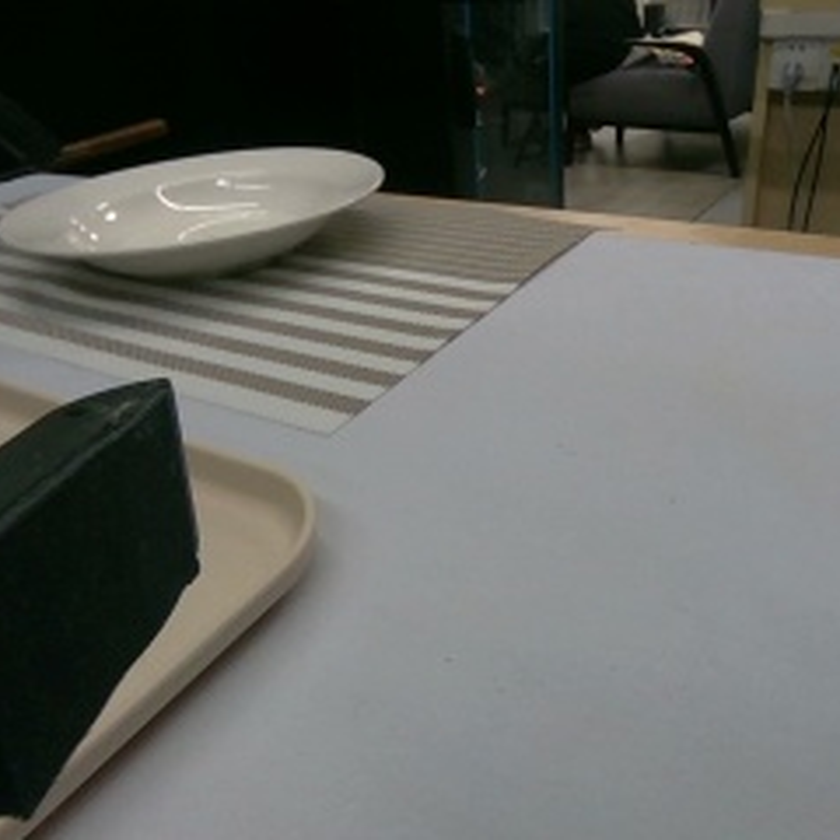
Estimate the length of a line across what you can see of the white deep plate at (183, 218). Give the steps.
Real size ≈ 18.9 cm
Edges: (10, 243), (374, 191)
Size in the image = √((374 - 10)² + (243 - 191)²) = 368 px
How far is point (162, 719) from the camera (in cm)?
17.2
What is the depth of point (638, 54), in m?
2.79
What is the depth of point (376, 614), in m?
0.20
